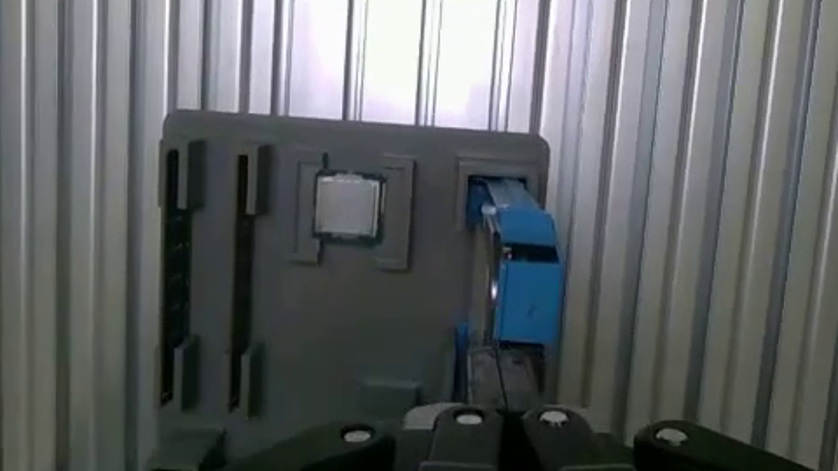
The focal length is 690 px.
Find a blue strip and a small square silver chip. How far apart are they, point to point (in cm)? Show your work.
Blue strip: at (521, 271), depth: about 21.5 cm
Small square silver chip: at (348, 206), depth: about 35.6 cm
Gap across the image: about 7.4 cm
Depth gap = 35.6 - 21.5 = 14.1 cm
Total distance = sqrt(gap across the image^2 + depth gap^2) = sqrt(7.4^2 + 14.1^2) = 15.9 cm
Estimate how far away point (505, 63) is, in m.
0.36
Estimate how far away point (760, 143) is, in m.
0.37
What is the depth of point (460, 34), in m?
0.36
